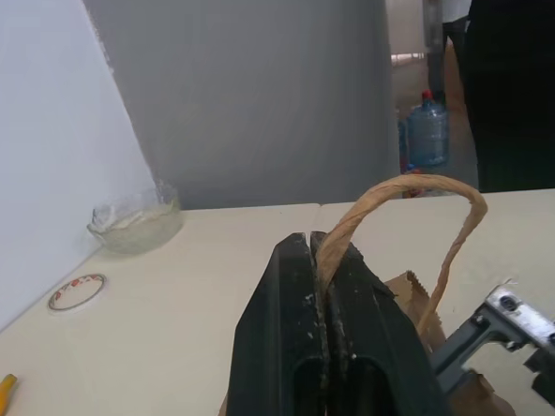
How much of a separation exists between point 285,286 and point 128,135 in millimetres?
822

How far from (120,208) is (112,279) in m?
0.208

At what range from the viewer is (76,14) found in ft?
2.303

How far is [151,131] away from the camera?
0.800m

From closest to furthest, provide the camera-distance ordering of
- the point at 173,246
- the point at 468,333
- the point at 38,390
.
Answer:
the point at 468,333 → the point at 38,390 → the point at 173,246

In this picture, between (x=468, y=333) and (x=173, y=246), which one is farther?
(x=173, y=246)

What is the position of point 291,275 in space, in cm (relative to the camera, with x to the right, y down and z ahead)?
(0.3, 1.3, 7.0)

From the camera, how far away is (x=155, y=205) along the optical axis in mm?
781

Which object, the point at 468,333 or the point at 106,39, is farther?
the point at 106,39

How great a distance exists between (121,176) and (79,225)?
14.4 cm

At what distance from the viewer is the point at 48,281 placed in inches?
24.77

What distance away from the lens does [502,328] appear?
5.90 inches

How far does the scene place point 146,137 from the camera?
31.81 inches

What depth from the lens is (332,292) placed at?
6.7cm

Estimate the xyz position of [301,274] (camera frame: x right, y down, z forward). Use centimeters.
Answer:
(0.4, 1.3, 7.0)

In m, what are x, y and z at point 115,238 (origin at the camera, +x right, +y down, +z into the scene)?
(-0.280, 0.053, 0.644)

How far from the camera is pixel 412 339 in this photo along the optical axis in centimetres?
6.0

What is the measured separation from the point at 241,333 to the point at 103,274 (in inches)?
25.38

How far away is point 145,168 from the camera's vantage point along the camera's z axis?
0.853 m

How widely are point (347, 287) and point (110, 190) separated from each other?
2.544 ft

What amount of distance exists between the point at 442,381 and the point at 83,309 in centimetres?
53.7

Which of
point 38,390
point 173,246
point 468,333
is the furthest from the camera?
point 173,246

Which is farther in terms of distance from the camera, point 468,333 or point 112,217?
point 112,217
